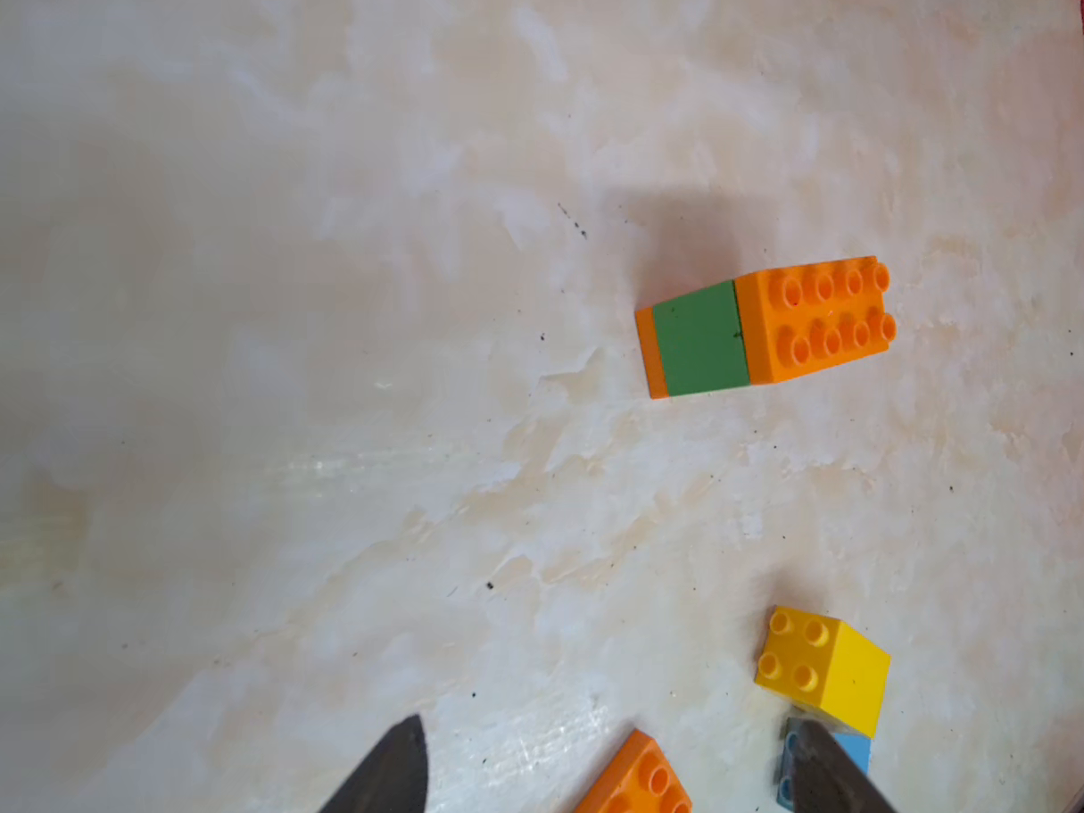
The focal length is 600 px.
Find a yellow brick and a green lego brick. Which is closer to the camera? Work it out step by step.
Yellow brick: pixel (820, 666), depth ~ 22.7 cm
Green lego brick: pixel (701, 345), depth ~ 19.8 cm
Depths: 19.8 < 22.7
Answer: green lego brick
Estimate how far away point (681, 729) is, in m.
0.222
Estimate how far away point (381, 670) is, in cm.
16.2
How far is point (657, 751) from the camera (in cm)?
20.2
